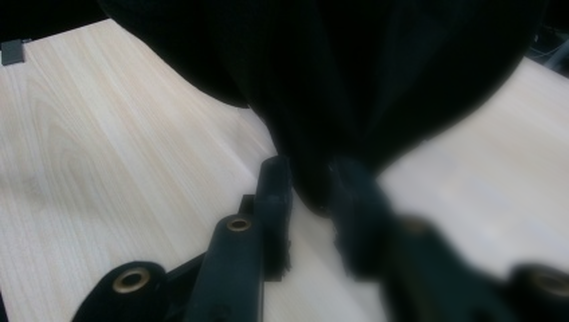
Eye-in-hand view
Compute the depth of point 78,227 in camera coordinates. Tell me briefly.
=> Close to 22.8 centimeters.
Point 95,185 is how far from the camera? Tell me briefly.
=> Close to 24.9 centimeters.
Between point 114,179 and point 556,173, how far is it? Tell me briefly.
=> Approximately 41.8 centimeters.
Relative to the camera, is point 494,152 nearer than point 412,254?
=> no
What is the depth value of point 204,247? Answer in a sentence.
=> Point 204,247 sits about 22.5 centimeters away.
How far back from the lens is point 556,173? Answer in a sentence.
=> I'd estimate 28.6 centimeters.
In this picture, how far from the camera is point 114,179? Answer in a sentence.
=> That's 25.4 centimeters.
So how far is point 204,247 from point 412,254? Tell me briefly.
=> approx 19.3 centimeters
